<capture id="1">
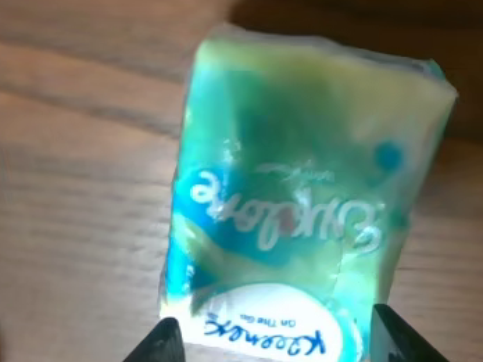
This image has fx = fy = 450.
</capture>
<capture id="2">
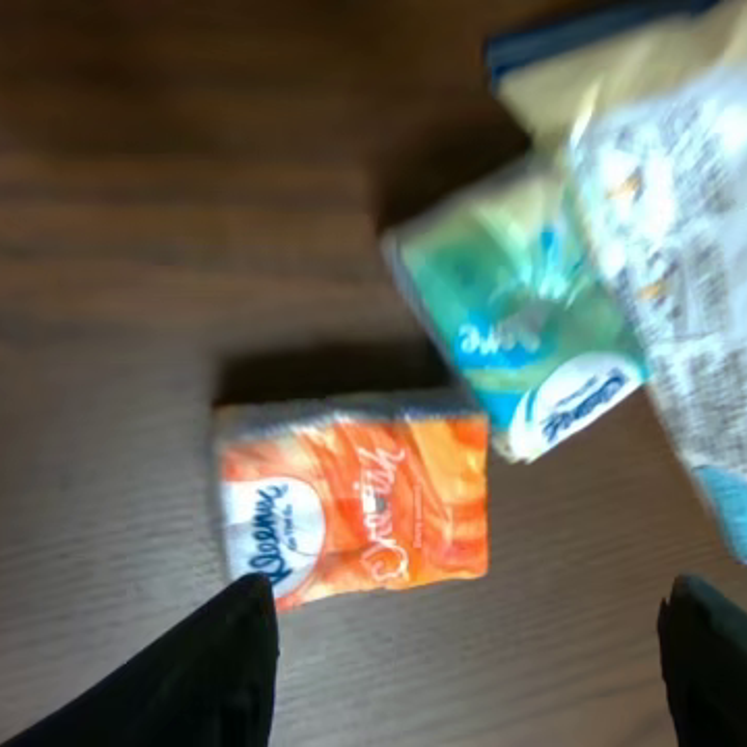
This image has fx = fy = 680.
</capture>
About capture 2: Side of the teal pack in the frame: right.
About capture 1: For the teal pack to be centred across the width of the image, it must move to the left.
